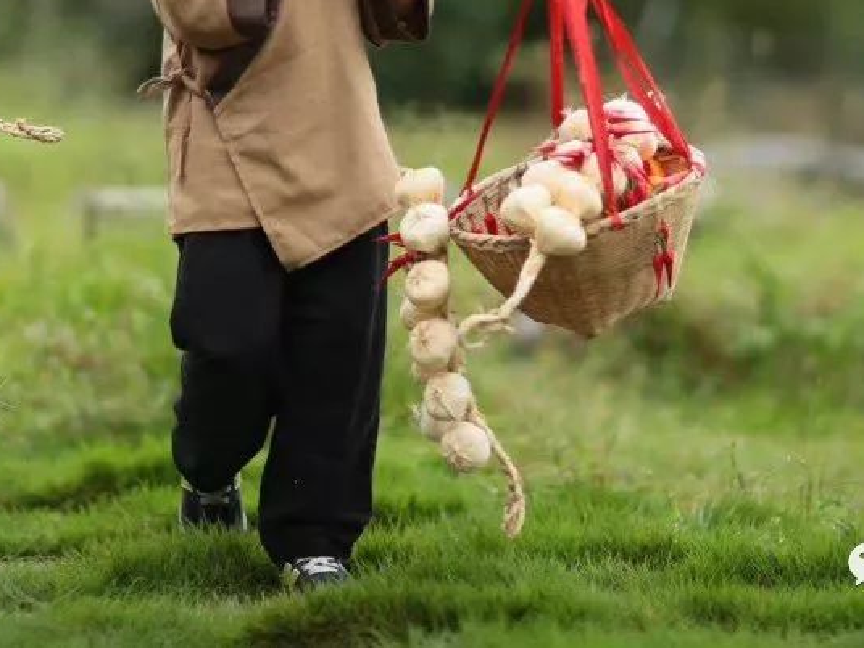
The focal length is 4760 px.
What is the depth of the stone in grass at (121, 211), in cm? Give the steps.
Endpoints: (79, 214), (166, 196)
Real size ≈ 28.3 cm
Size in the image = √((166 − 79)² + (214 − 196)²) = 89 px
Depth = focal length × real size / size in the image = 4760 × 28.3 / 89 = 1513.6 cm
